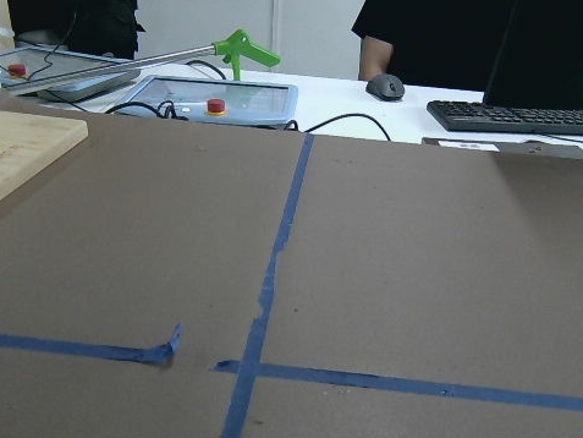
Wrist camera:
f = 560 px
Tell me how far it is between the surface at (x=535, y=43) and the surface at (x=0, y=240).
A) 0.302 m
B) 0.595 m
B)
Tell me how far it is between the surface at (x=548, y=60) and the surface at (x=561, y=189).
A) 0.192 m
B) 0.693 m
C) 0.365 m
A)
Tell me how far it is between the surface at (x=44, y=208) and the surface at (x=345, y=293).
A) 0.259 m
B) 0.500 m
A)
